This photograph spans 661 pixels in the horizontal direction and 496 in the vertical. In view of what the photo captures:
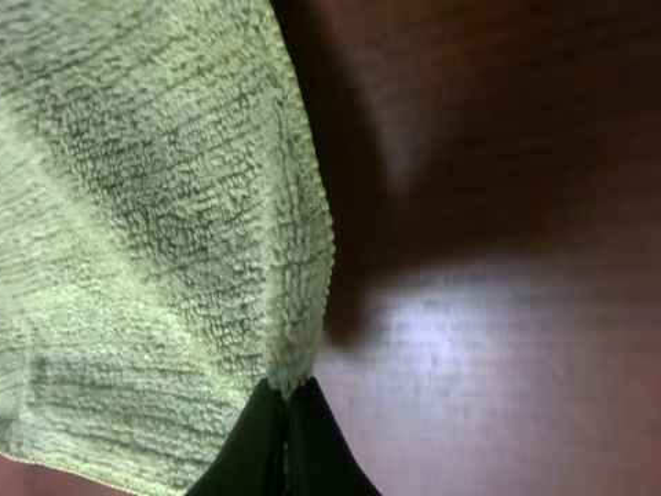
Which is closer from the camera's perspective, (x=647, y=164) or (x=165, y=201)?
(x=647, y=164)

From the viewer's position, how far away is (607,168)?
0.078 meters

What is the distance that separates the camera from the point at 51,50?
0.342ft

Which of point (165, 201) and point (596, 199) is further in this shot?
point (165, 201)

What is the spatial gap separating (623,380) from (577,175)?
0.145ft

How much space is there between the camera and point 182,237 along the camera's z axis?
11.2 centimetres

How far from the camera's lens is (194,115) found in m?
0.098

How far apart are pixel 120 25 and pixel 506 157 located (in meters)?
0.086

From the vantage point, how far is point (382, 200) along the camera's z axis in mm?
94

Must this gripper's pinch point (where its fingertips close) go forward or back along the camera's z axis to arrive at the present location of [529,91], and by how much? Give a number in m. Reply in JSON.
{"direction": "back", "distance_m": 0.018}

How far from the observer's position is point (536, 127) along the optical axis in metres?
0.079

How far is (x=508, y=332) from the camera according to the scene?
0.322ft

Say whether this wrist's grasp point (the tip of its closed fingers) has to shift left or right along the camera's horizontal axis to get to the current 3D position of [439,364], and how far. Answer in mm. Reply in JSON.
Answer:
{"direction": "right", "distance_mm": 36}

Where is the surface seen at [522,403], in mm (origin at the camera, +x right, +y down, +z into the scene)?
(43, 35, 105)

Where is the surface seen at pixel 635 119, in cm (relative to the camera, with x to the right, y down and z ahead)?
(4.7, -2.0, 7.4)

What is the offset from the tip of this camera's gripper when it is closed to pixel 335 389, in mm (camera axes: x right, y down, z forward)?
(11, 4, 29)

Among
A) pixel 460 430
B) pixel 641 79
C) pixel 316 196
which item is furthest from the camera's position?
pixel 460 430

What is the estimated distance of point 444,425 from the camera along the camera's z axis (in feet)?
0.380

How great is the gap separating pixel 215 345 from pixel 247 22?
0.257 ft

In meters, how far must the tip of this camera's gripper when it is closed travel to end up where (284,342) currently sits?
0.015

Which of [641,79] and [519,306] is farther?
[519,306]

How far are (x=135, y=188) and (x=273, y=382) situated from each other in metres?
0.062

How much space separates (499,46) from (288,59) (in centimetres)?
3.7

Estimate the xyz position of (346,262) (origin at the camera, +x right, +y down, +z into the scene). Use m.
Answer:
(0.003, 0.003, 0.103)

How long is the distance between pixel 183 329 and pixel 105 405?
0.058m

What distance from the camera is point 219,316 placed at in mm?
115

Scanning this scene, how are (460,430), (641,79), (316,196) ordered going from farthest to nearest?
(460,430) > (316,196) > (641,79)
